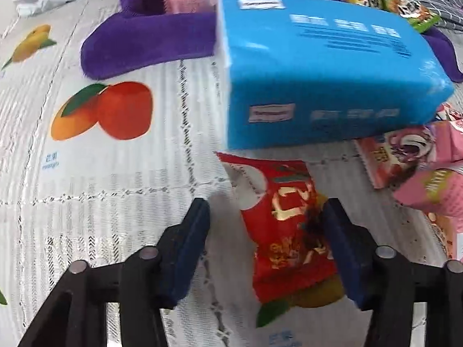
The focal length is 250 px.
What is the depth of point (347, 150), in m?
0.16
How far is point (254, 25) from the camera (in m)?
0.12
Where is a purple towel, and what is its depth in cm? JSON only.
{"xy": [137, 37], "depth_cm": 15.5}
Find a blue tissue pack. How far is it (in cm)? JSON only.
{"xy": [309, 70], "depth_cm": 11.2}
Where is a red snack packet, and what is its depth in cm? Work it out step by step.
Pixel: (277, 196)
Edge pixels: (245, 226), (317, 207)
Apparent size = sqrt((317 - 245)^2 + (226 - 207)^2) = 74 px
Actual size ≈ 3.3 cm
Distance = focal length * actual size / apparent size = 250 * 3.3 / 74 = 11.1 cm
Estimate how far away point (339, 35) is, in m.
0.13
